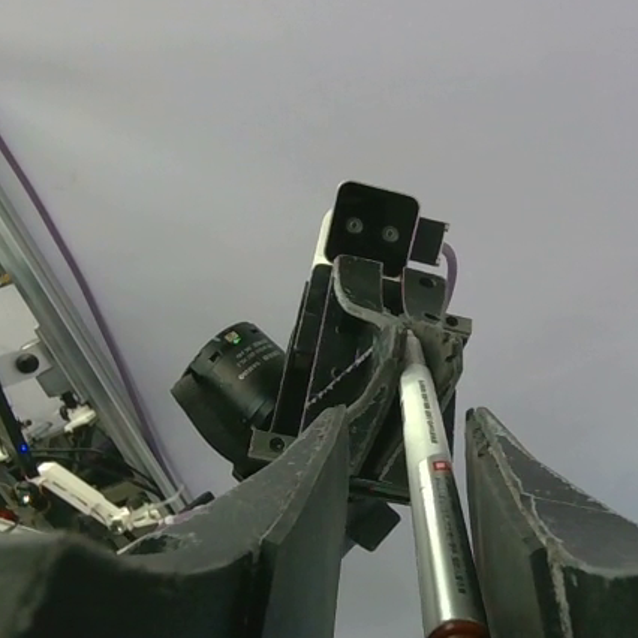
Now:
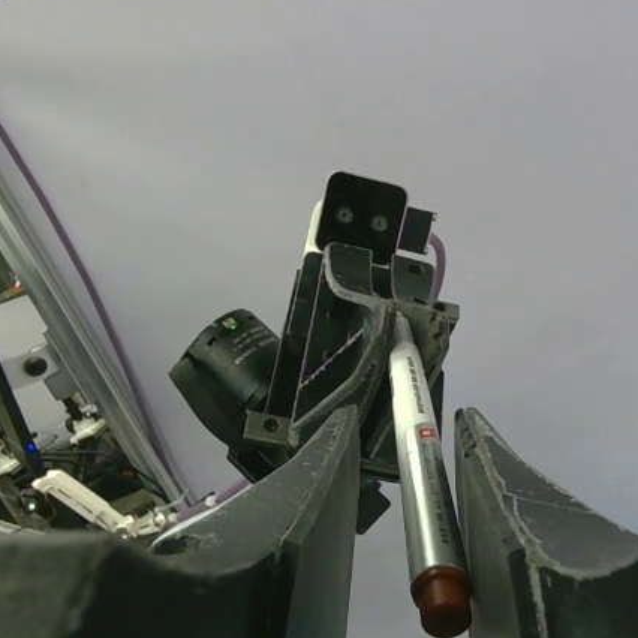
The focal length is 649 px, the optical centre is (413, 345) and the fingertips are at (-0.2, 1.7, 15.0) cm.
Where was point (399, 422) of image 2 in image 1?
[410, 451]
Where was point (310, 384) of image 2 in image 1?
[317, 403]
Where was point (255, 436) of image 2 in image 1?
[260, 456]
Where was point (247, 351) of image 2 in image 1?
[251, 365]
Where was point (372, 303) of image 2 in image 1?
[382, 321]
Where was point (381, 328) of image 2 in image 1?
[391, 350]
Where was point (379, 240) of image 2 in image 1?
[390, 251]
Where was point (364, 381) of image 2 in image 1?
[373, 404]
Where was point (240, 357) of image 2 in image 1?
[244, 372]
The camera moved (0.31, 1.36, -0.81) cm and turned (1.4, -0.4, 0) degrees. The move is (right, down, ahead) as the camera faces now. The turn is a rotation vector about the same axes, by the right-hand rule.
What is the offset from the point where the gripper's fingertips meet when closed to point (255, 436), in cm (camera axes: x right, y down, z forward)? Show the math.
In image 1: (260, 456)
Lens distortion: small
With the camera's turn undone = (260, 456) rotated by (-1.4, 0.4, 0) degrees = (264, 472)
Shift in y = 472 - 436 = 36 px
Pixels from centre = 472 - 345 = 127 px
Depth = (focal length · move down - pixels from centre · move ahead) / shift = (649 · 1.36 - 127 · (-0.81)) / 36 = (882.64 - (-102.87)) / 36 = 985.51 / 36 = 27.4 cm
Right of the camera = (x - centre x) · depth / focal length = (255 - 413) · 27.4 / 649 = -6.7 cm
Down from the camera = (y - centre y) · depth / focal length = (436 - 345) · 27.4 / 649 = 3.8 cm
From the fingertips = (right, down, depth) - fingertips = (-6.7, 3.8, 27.4) - (-0.2, 1.7, 15.0) = (-6.5, 2.1, 12.4) cm
Between the fingers? no
